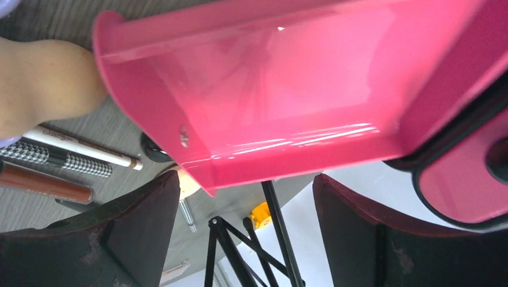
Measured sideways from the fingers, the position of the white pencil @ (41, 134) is 113 millimeters to the left.
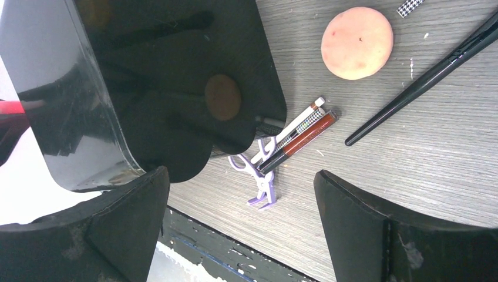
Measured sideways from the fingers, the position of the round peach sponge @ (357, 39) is 97 millimeters to the right.
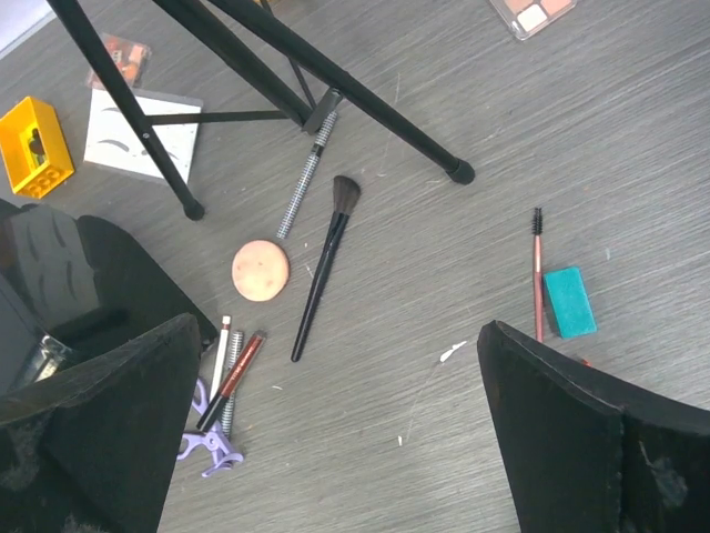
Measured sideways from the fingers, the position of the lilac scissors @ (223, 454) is 113 millimeters to the left.
